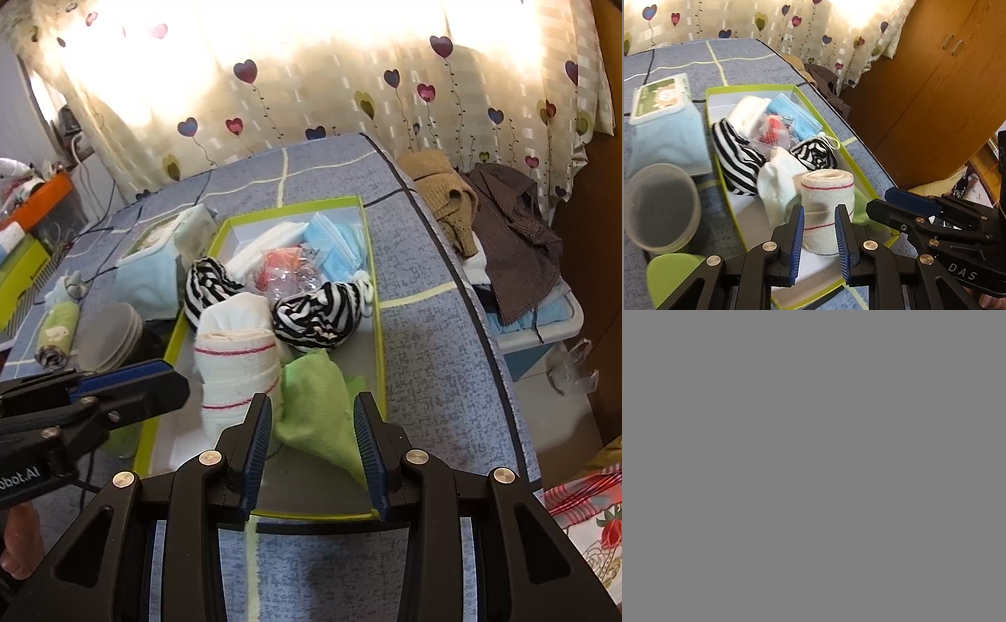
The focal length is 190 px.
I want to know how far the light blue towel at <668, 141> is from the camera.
0.127 metres
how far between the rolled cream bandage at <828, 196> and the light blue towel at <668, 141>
0.148 metres
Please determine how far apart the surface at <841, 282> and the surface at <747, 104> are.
0.245 metres
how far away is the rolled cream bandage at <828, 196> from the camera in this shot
0.137 metres
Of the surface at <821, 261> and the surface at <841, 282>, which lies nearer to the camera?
the surface at <841, 282>
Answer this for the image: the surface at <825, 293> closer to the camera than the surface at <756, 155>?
yes
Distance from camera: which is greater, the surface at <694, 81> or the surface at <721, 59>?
the surface at <721, 59>
